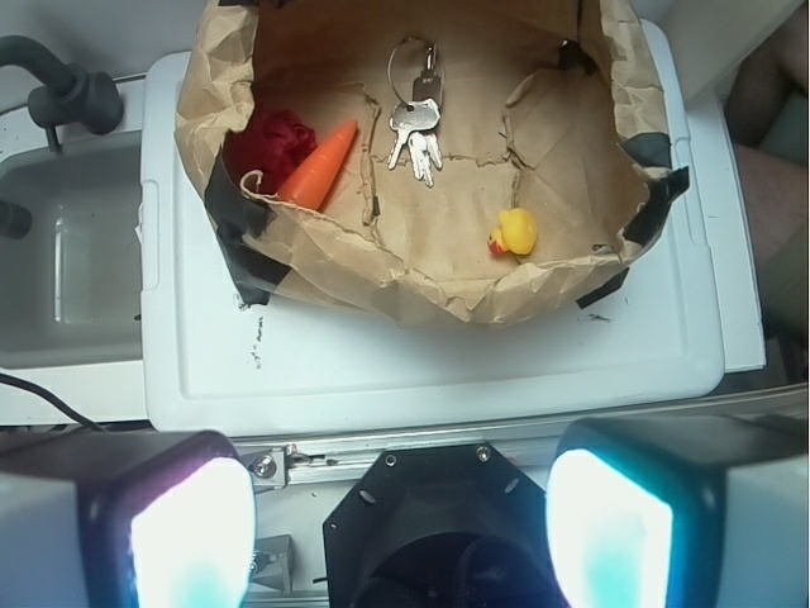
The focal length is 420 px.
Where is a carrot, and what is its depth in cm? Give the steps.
Pixel: (320, 167)
Endpoints: (310, 153), (337, 176)
Apparent size = √((337 − 310)² + (176 − 153)²) = 35 px
Actual size ≈ 2.4 cm
Distance from the camera = focal length × actual size ÷ apparent size = 420 × 2.4 ÷ 35 = 28.8 cm
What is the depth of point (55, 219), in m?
0.366
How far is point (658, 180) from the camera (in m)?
0.181
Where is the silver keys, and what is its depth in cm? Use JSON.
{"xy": [417, 126], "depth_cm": 30.3}
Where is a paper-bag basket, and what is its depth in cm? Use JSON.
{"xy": [419, 284], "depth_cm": 18.0}
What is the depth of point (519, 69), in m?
0.308
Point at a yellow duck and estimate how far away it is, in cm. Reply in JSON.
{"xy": [513, 232], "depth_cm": 28.0}
